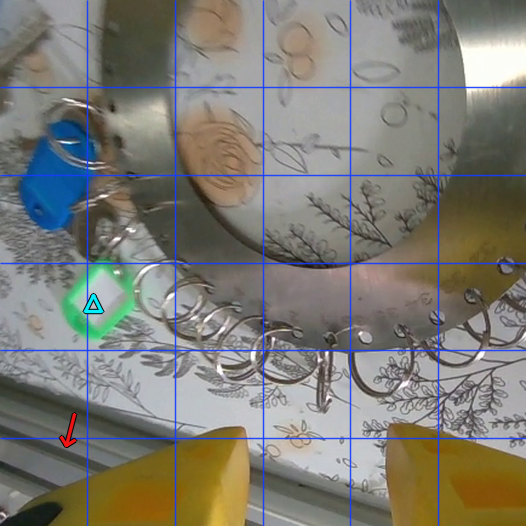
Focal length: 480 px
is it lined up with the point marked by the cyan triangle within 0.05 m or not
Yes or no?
No

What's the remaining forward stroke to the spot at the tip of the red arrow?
0.111 m

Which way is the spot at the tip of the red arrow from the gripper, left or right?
Left

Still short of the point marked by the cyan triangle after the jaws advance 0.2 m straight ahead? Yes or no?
No

